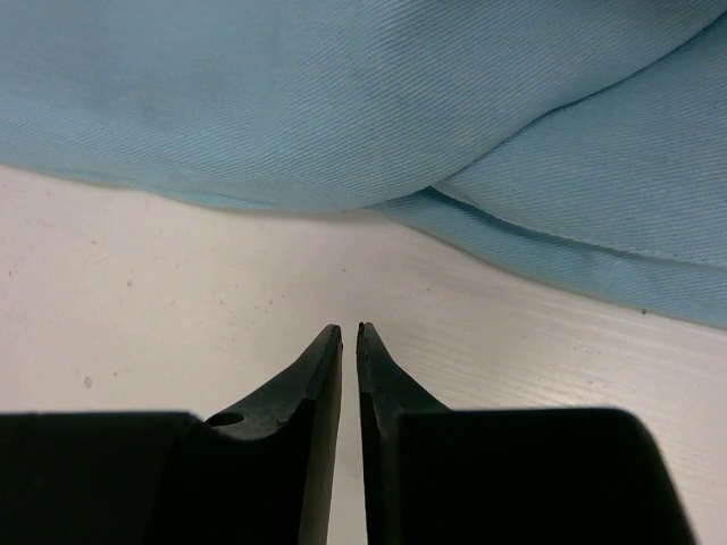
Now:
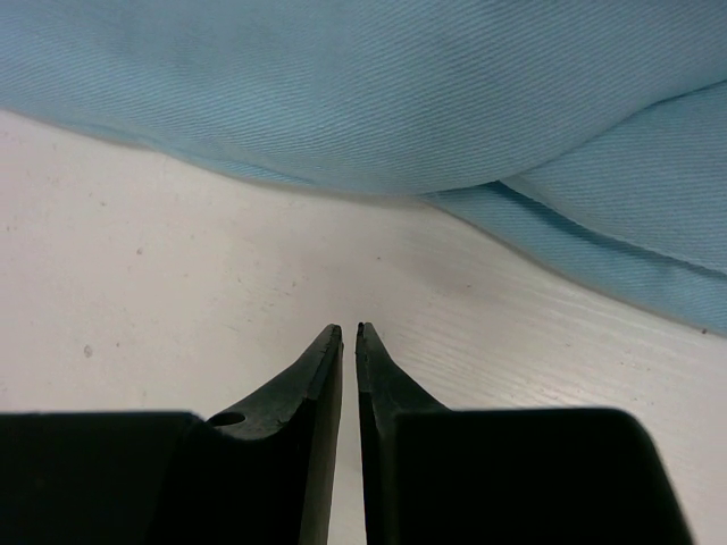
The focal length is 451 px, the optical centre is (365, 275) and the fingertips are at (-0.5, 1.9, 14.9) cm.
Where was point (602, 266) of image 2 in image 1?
[536, 257]
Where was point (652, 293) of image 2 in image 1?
[581, 278]
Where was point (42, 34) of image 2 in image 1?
[26, 96]
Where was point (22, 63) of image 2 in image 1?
[11, 121]
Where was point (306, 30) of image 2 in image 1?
[248, 73]
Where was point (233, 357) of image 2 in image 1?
[222, 375]
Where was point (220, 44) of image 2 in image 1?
[179, 91]
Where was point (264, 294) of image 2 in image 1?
[245, 313]
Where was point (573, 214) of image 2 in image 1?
[496, 211]
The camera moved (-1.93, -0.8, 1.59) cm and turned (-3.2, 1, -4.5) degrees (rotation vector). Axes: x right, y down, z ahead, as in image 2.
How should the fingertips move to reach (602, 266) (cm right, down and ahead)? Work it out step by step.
Same point in image 1: (536, 257)
Lens distortion: small
With the camera's turn undone = (536, 257) rotated by (3.2, -1, 4.5) degrees = (529, 245)
Shift in x = 529 - 602 = -73 px
Pixels from centre = 529 - 365 = 164 px
Depth = (focal length × move right - pixels from centre × move ahead) / shift = (451 × (-1.93) - 164 × 1.59) / (-73) = (-870.43 - 260.76) / (-73) = -1131.19 / (-73) = 15.5 cm
Right of the camera = (x - centre x) × depth / focal length = (602 - 365) × 15.5 / 451 = 8.1 cm
Down from the camera = (y - centre y) × depth / focal length = (266 - 275) × 15.5 / 451 = -0.3 cm
From the fingertips = (right, down, depth) - fingertips = (8.1, -0.3, 15.5) - (-0.5, 1.9, 14.9) = (8.6, -2.2, 0.6) cm
Between the fingers? no
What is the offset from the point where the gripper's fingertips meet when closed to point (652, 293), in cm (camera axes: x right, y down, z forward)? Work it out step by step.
Same point in image 1: (581, 278)
Lens distortion: small
With the camera's turn undone = (581, 278) rotated by (3.2, -1, 4.5) degrees = (572, 269)
Shift in x = 572 - 652 = -80 px
Pixels from centre = 572 - 365 = 207 px
Depth = (focal length × move right - pixels from centre × move ahead) / shift = (451 × (-1.93) - 207 × 1.59) / (-80) = (-870.43 - 329.13) / (-80) = -1199.56 / (-80) = 15.0 cm
Right of the camera ≈ 9.7 cm
Down from the camera ≈ 0.6 cm
From the fingertips = (right, down, depth) - fingertips = (9.7, 0.6, 15.0) - (-0.5, 1.9, 14.9) = (10.2, -1.3, 0.1) cm
Between the fingers? no
